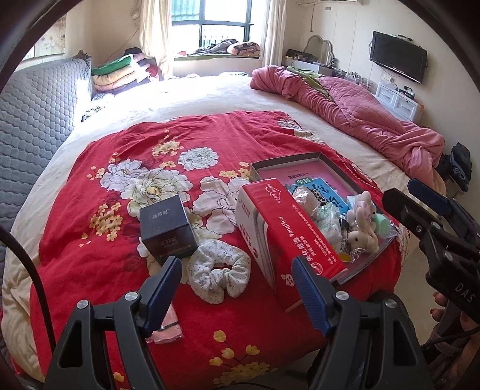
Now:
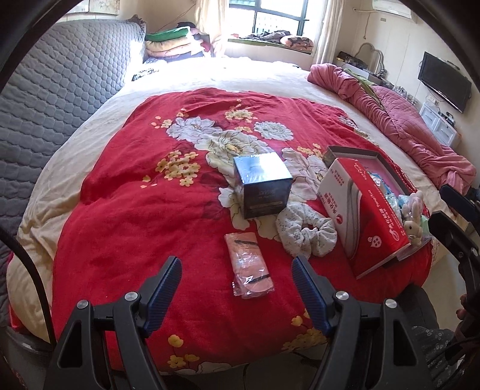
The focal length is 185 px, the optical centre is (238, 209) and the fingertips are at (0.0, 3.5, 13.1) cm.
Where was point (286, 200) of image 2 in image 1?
[195, 241]
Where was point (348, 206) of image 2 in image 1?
[258, 240]
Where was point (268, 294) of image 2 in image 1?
[180, 339]
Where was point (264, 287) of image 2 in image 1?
[171, 335]
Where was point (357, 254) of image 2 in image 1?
[278, 290]
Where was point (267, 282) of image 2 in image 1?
[174, 330]
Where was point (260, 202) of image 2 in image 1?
[166, 251]
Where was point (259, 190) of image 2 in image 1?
[160, 241]
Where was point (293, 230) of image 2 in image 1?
[199, 275]
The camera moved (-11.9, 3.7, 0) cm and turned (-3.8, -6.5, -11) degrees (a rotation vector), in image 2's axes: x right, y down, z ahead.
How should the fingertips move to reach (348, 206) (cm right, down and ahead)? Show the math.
In image 1: (258, 240)
Lens distortion: too large to triangulate
Depth ≈ 24.3 cm
Right of the camera ≈ 16.7 cm
Down from the camera ≈ -0.5 cm
From the fingertips = (right, down, depth) − fingertips = (16.7, -0.5, 24.3) − (0.0, 3.5, 13.1) = (16.7, -4.0, 11.2) cm
Would the fingertips close on that exact spot? no
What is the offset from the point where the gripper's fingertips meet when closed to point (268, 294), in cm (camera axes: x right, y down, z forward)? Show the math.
In image 1: (180, 339)
Lens distortion: too large to triangulate
Depth ≈ 21.1 cm
Right of the camera ≈ 3.8 cm
Down from the camera ≈ 10.6 cm
From the fingertips = (right, down, depth) − fingertips = (3.8, 10.6, 21.1) − (0.0, 3.5, 13.1) = (3.8, 7.1, 8.0) cm
Would the fingertips close on that exact spot? no
